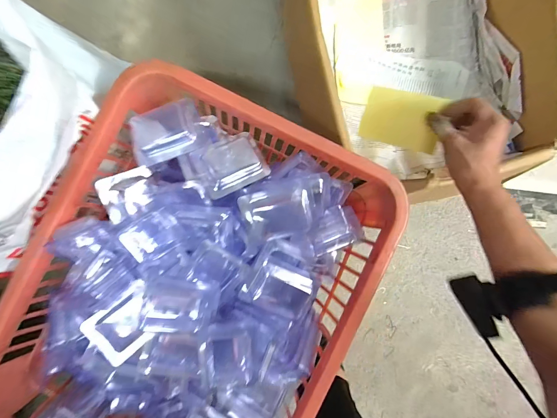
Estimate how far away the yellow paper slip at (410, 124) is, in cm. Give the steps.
Edge pixels: (359, 123), (436, 141)
Actual span ≈ 11.7 cm
Span in pixels = √((436 - 359)² + (141 - 123)²) = 79 px
Focal length ≈ 290 px
Depth = focal length · actual span / span in pixels = 290 · 11.7 / 79 = 42.9 cm
